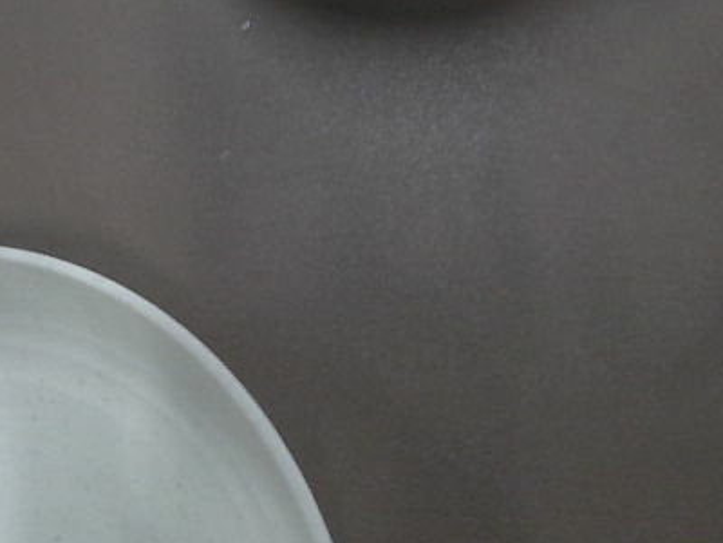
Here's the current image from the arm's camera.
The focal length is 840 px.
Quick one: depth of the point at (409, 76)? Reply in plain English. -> The camera is 20.8 centimeters from the point at (409, 76).
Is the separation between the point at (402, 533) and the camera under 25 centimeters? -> yes
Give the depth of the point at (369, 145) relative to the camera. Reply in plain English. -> It's roughly 20.5 centimeters from the lens.
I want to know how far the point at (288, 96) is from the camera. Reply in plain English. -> The point at (288, 96) sits about 21.1 centimeters away.
